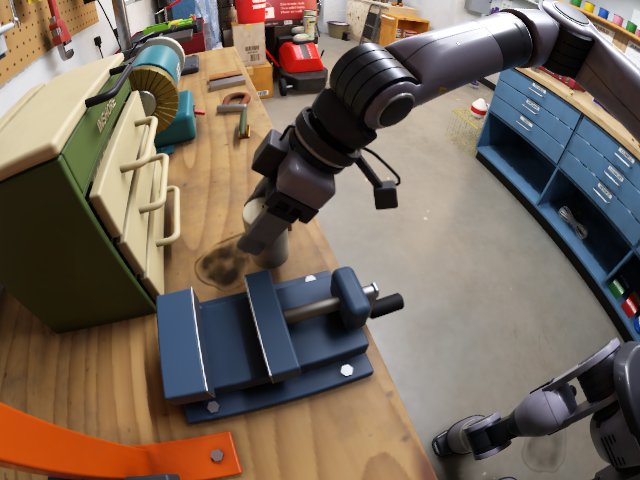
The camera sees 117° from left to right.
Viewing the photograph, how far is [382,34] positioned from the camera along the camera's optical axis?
3671 mm

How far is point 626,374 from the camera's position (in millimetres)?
325

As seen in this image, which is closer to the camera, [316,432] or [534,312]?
[316,432]

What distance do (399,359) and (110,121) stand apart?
1.259 m

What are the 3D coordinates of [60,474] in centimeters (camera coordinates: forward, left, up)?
(11.7, 18.0, -16.3)

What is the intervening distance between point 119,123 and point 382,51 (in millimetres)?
325

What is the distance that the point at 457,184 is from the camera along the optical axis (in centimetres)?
200.1

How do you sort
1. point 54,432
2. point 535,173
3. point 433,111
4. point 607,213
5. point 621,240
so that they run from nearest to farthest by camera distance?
point 54,432, point 607,213, point 621,240, point 535,173, point 433,111

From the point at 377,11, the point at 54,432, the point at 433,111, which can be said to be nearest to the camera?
the point at 54,432

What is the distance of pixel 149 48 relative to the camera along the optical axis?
55.5cm

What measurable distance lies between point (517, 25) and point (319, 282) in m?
0.369

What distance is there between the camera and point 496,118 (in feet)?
6.468

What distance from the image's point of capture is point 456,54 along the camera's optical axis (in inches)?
8.63

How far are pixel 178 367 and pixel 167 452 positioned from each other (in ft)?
0.357

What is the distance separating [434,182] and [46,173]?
210.0 cm

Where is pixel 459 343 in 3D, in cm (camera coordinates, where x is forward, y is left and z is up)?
(125.3, -62.6, -46.4)

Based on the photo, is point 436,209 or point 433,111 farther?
point 433,111

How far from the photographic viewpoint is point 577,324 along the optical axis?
127.9 cm

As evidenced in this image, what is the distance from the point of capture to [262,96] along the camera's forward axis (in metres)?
2.770

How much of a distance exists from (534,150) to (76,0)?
121.13 inches

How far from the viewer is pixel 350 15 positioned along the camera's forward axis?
4457 mm

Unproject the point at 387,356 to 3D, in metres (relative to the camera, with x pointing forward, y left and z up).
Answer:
(1.220, -0.282, -0.486)

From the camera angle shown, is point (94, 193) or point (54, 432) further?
point (94, 193)
